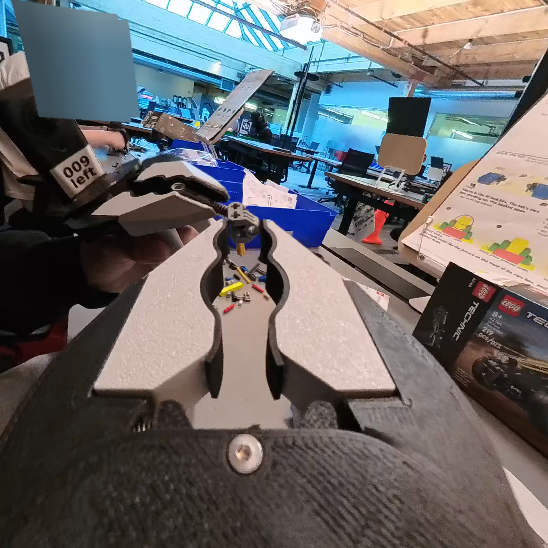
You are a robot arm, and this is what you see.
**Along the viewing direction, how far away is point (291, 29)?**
About 459.6 cm

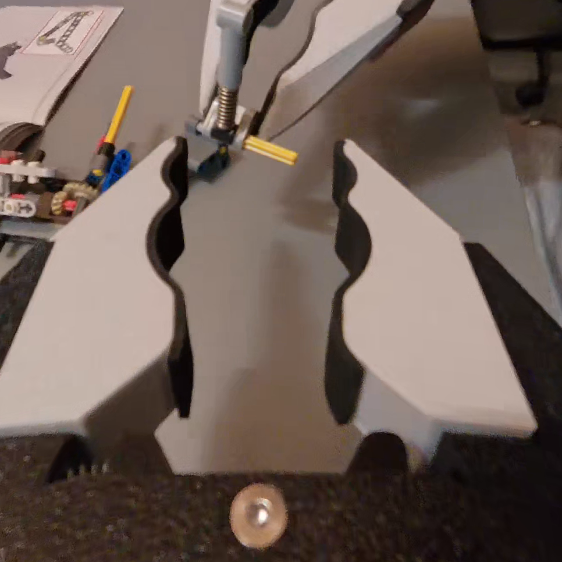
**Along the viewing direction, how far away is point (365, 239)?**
About 9.8 cm

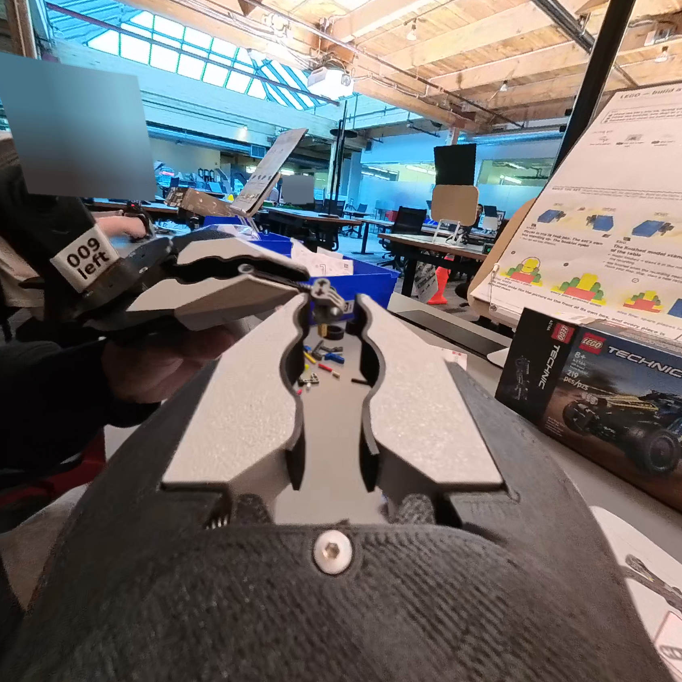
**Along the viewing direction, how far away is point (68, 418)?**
About 24.9 cm

